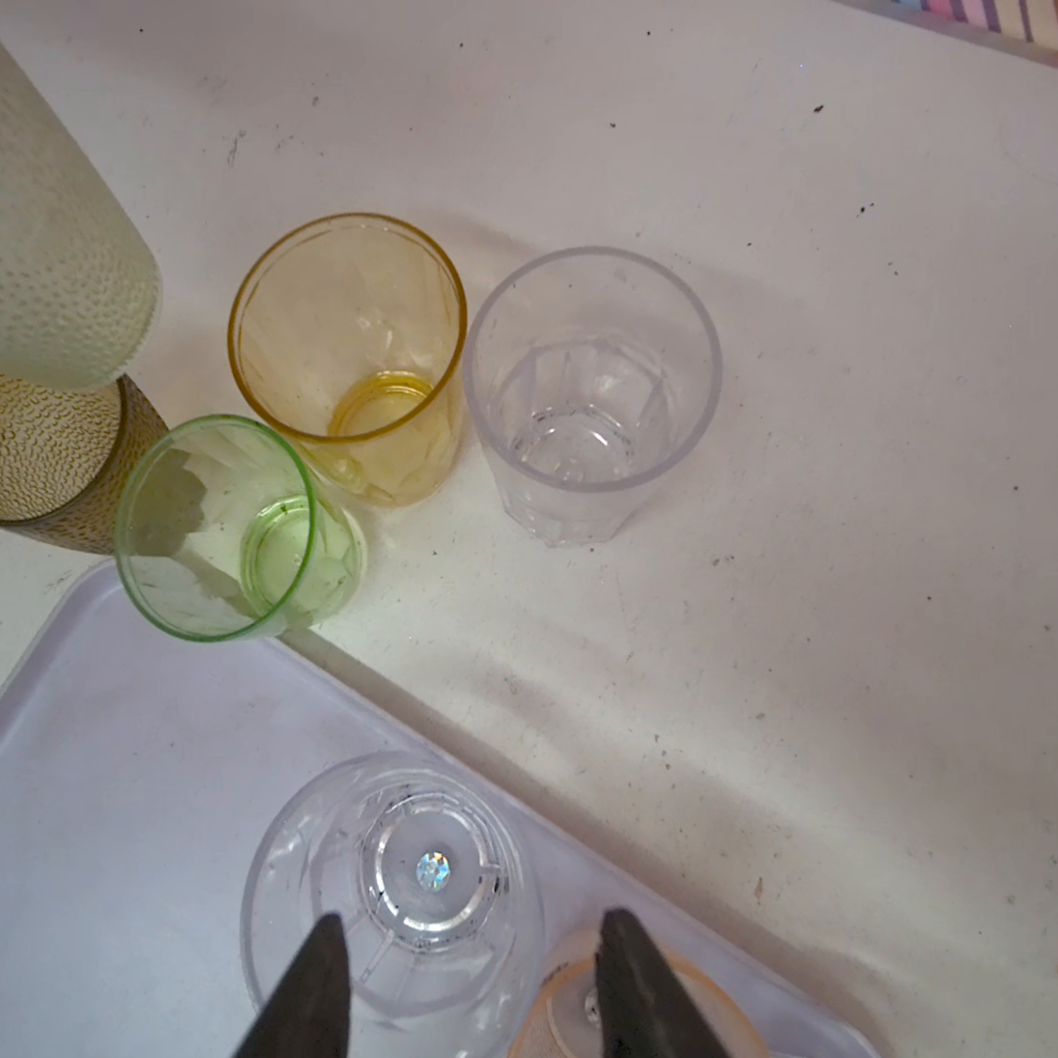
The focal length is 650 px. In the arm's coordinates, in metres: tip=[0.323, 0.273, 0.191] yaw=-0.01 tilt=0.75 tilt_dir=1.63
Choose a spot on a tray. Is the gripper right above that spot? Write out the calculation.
Tray: pixel (20, 1012)
Spot straight below the gripper: (500, 845)
Offset right in the picture ~ -0.193 m
Offset up in the picture ~ -0.062 m
Picture right, in the arm's axes = (cos(yaw), sin(yaw)) = (cos(-0.01), sin(-0.01)) = (1.000, -0.010)
Picture up, in the arm's axes = (-sin(yaw), cos(yaw)) = (0.010, 1.000)
Move = offset right * picture right + offset up * picture up = -0.193 * (1.000, -0.010) + (-0.062) * (0.010, 1.000) = (-0.194, -0.060) m
New position = tip + move = (0.323, 0.273) + (-0.194, -0.060) = (0.129, 0.213) m
Distance to move = sqrt((-0.194)**2 + (-0.060)**2) = 0.203 m
Lined up (within 0.02 m)? 0.203 >= 0.02, so no
